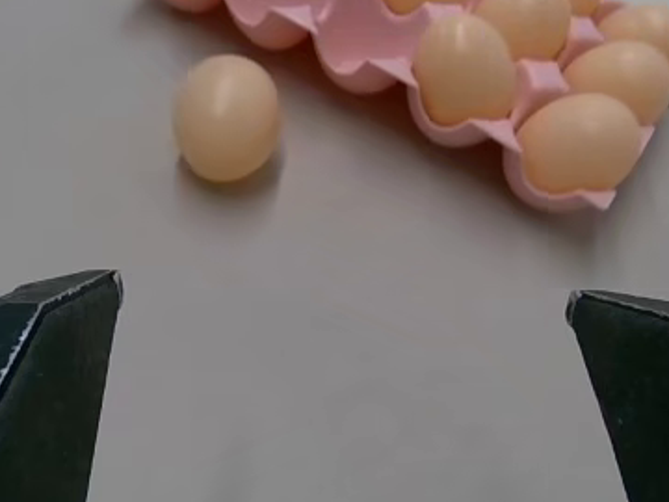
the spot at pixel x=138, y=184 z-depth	0.255 m.
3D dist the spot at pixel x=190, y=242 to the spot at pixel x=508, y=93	0.132 m.
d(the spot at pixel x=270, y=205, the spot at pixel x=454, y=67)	0.083 m.
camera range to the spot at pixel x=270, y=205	0.261 m.
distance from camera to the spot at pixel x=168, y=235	0.243 m.
